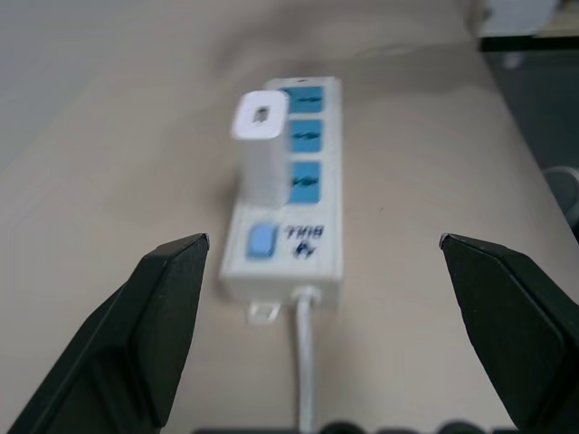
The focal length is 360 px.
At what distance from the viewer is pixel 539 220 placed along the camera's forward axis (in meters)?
0.211

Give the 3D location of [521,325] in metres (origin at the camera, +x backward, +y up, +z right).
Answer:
(-0.070, -0.021, 0.046)

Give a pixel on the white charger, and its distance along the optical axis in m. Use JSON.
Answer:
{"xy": [259, 149], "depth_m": 0.158}

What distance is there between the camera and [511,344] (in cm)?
7.3

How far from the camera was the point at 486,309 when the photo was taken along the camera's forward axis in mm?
82

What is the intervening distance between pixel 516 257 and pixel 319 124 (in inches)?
6.41

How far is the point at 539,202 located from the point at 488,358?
0.182 m

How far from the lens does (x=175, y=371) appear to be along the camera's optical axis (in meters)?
0.077

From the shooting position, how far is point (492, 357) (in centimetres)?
7.9

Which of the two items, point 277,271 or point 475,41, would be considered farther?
point 475,41

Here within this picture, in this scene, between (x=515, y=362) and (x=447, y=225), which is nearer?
(x=515, y=362)

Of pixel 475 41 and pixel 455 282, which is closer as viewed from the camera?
pixel 455 282

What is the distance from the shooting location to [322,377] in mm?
167

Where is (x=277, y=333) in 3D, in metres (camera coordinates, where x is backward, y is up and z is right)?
(-0.182, -0.059, -0.006)

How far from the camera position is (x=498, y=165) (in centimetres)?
24.2

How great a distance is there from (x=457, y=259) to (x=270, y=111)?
0.106m

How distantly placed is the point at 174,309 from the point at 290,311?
0.393 feet

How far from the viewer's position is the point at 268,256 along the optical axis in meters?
0.167
